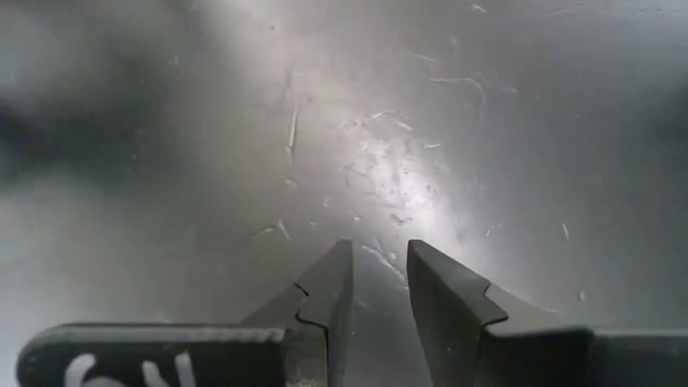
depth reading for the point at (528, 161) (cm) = 19
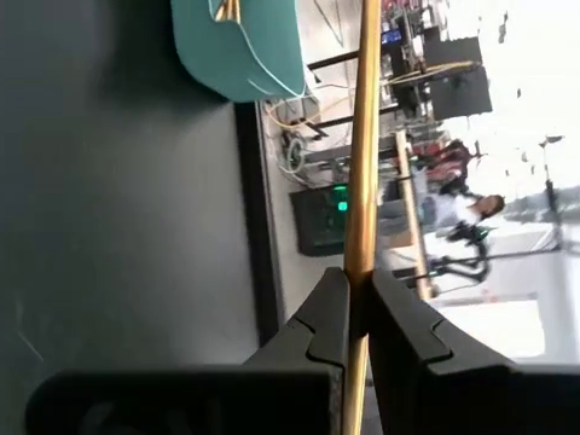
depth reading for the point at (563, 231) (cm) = 321
